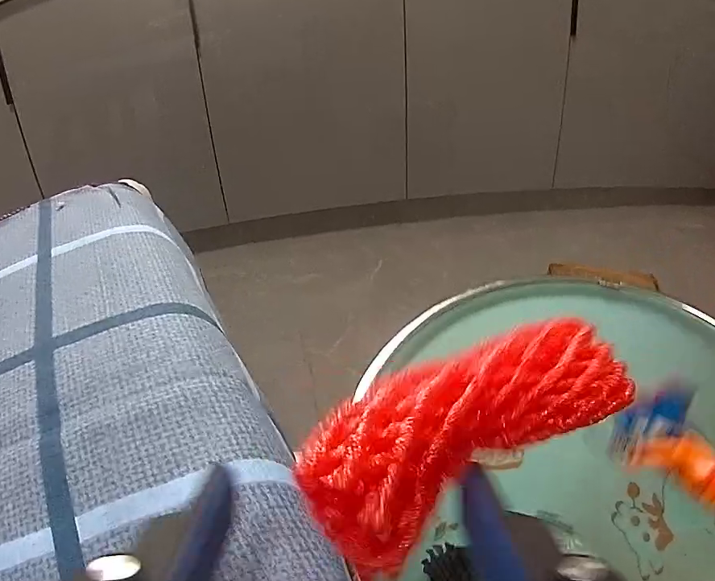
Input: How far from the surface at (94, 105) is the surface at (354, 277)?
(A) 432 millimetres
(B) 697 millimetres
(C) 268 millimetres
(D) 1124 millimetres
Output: (B) 697 millimetres
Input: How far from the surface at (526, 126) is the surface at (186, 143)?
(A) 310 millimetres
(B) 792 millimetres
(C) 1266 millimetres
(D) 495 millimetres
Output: (B) 792 millimetres
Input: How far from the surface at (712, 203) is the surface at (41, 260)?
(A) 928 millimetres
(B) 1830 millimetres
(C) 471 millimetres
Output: (B) 1830 millimetres
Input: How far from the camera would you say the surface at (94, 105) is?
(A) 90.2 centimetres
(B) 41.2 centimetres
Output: (A) 90.2 centimetres
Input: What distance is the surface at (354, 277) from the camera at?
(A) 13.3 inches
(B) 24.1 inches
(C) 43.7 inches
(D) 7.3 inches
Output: (C) 43.7 inches
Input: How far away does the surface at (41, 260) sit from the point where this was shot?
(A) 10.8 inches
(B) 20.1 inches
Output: (A) 10.8 inches
